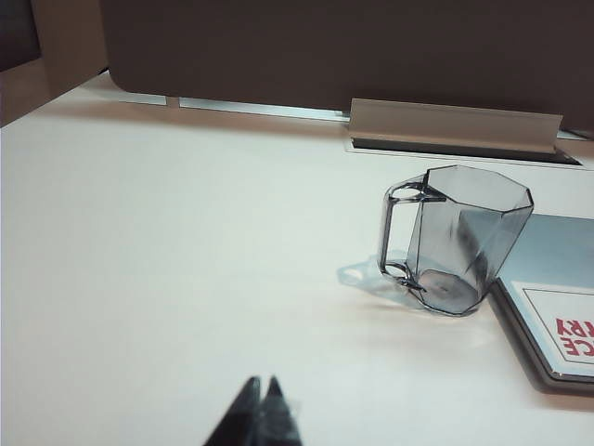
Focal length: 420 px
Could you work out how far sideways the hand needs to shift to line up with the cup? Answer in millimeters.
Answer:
Right by 123 mm.
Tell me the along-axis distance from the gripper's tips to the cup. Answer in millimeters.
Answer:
Roughly 193 mm.
